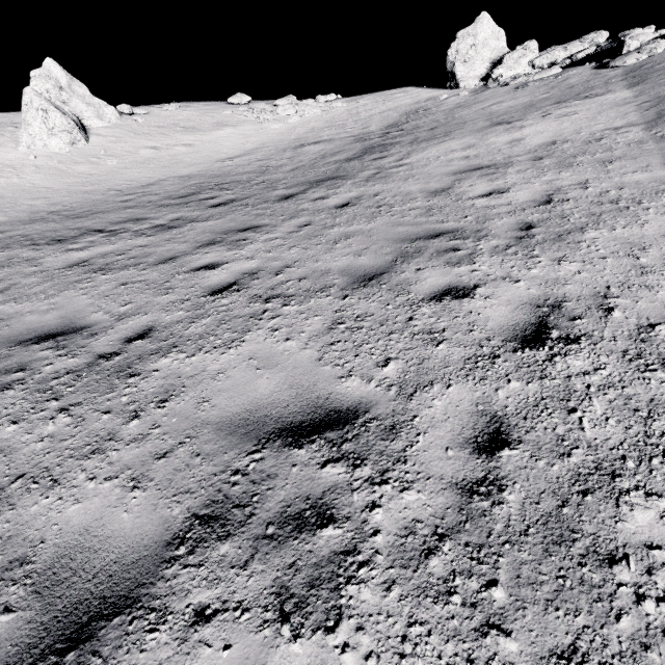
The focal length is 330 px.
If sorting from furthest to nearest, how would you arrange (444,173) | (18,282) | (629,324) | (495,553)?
(444,173), (18,282), (629,324), (495,553)

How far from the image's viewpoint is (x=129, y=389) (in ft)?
11.2

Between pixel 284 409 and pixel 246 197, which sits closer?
pixel 284 409

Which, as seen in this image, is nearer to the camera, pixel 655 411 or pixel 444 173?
pixel 655 411

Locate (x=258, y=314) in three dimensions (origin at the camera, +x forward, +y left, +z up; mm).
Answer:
(4246, 949, 232)

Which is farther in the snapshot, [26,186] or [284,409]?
[26,186]

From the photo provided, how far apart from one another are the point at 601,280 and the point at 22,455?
19.7ft

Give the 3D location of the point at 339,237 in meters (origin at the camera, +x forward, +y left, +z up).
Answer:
(6.14, -0.12, 1.76)

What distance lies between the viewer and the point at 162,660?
1645 millimetres

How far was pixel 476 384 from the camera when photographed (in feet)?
9.27

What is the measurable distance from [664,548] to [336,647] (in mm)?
1802

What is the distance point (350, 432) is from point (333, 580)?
0.98 metres

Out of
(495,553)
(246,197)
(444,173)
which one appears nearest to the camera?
(495,553)

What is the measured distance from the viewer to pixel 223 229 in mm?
7609

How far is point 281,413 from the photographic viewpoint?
2881 mm

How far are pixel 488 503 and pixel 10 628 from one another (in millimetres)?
2808

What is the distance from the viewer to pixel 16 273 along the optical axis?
6.71 metres

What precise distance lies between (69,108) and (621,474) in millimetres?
25559

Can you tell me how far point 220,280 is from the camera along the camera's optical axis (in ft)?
17.5

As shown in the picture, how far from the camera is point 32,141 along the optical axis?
1519 centimetres

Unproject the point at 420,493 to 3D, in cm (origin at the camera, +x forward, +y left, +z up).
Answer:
(218, -58, -105)

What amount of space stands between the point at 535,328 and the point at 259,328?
295cm

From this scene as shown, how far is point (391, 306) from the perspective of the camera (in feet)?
13.0
